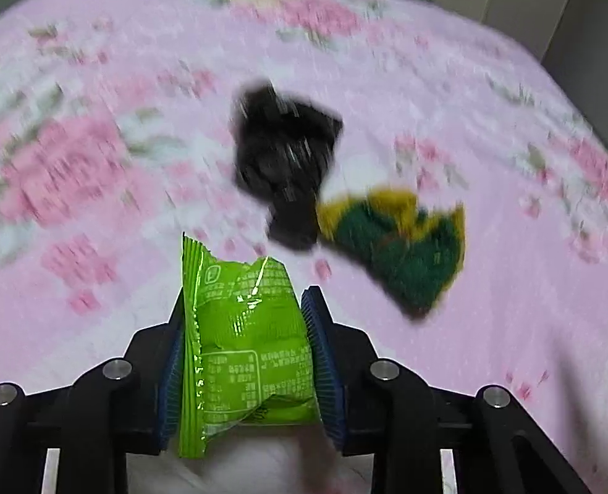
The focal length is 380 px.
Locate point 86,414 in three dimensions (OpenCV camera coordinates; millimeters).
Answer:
(-38, 32, 56)

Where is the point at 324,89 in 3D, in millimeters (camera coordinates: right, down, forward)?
(16, -107, 247)

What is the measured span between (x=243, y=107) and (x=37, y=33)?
0.804 feet

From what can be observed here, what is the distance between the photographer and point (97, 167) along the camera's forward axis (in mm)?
175

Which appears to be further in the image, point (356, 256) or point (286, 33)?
point (286, 33)

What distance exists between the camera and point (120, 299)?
0.143m

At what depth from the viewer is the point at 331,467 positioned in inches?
4.86

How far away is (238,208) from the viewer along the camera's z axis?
0.179 meters

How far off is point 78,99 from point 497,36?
0.497m

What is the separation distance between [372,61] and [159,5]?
0.200m

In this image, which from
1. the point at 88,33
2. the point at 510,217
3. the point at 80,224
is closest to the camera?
the point at 80,224

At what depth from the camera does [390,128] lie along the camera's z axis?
0.774ft

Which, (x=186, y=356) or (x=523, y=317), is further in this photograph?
(x=523, y=317)

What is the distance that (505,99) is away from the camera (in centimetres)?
29.5

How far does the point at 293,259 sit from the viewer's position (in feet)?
0.558

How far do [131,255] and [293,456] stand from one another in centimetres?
10.7

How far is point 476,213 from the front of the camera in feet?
0.680
